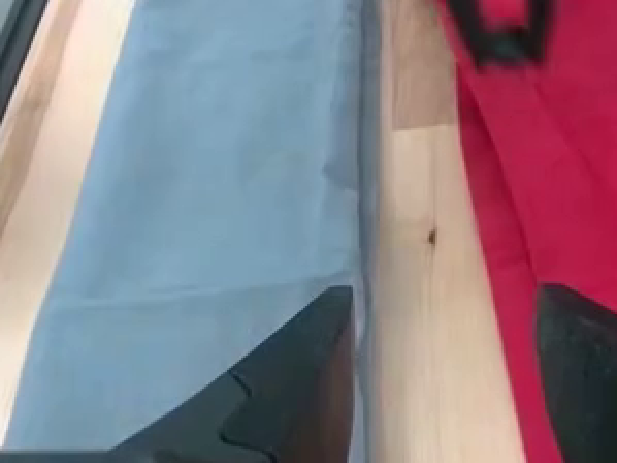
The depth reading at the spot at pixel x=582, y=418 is 0.084 meters.
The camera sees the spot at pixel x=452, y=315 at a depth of 0.212 meters.
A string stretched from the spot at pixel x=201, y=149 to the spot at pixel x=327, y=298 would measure 0.180 meters.
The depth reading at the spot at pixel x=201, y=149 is 0.270 meters.
